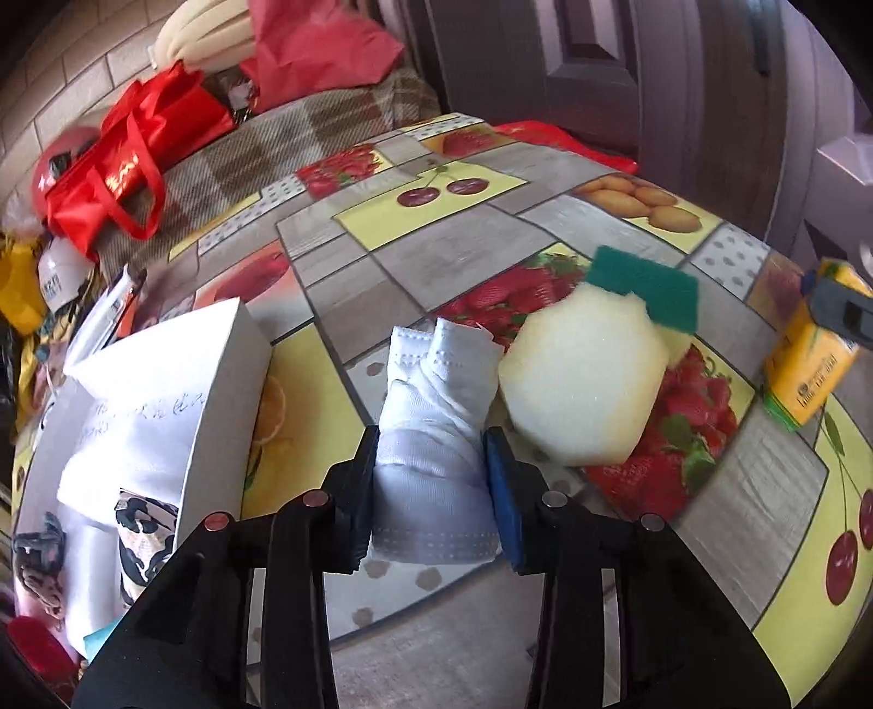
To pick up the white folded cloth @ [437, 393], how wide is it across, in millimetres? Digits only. 34
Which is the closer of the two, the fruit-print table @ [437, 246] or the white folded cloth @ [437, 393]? white folded cloth
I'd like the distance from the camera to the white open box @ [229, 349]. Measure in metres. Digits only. 0.139
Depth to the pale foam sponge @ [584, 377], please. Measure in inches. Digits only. 4.2
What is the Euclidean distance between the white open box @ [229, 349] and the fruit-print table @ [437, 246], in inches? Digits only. 5.8
